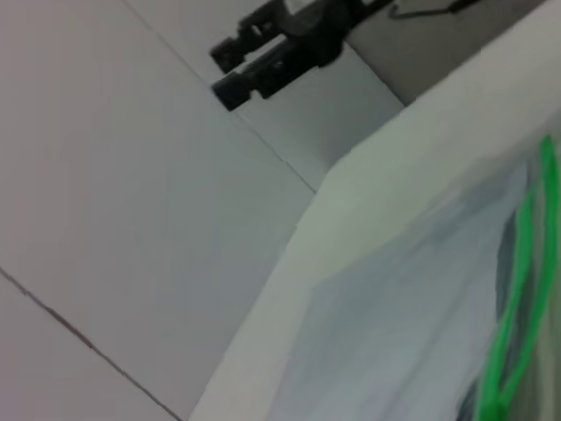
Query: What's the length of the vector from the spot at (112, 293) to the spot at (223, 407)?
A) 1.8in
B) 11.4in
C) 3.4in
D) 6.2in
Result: D
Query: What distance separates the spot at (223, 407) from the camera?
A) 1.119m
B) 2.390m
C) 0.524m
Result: C
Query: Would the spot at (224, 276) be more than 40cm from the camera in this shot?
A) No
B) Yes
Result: B
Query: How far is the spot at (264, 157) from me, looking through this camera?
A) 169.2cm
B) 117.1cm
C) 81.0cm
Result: C
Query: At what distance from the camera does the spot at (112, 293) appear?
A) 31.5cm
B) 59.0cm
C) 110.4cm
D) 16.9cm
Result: B
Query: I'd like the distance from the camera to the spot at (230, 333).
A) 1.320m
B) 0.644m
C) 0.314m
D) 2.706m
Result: B
